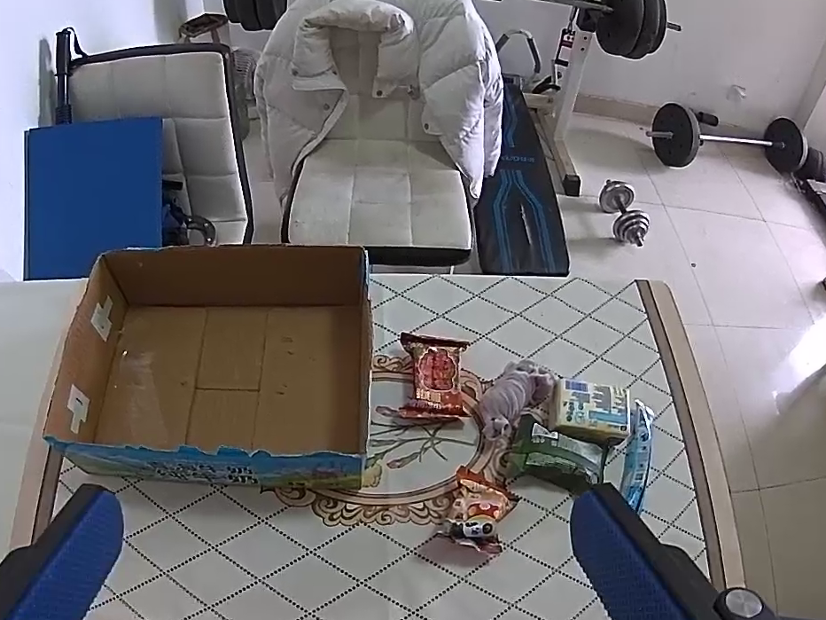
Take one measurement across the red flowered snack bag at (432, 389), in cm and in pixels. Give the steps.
Real size ≈ 9.7 cm
Endpoints: (432, 419), (434, 337)
Size in the image = √((434 − 432)² + (419 − 337)²) = 82 px
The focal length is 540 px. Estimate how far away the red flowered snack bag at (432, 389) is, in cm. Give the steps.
Depth = focal length × real size / size in the image = 540 × 9.7 / 82 = 63.9 cm
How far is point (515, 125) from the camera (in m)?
1.757
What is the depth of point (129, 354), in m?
0.646
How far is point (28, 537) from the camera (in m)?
0.512
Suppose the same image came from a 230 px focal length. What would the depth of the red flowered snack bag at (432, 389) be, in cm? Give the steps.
Depth = focal length × real size / size in the image = 230 × 9.7 / 82 = 27.2 cm
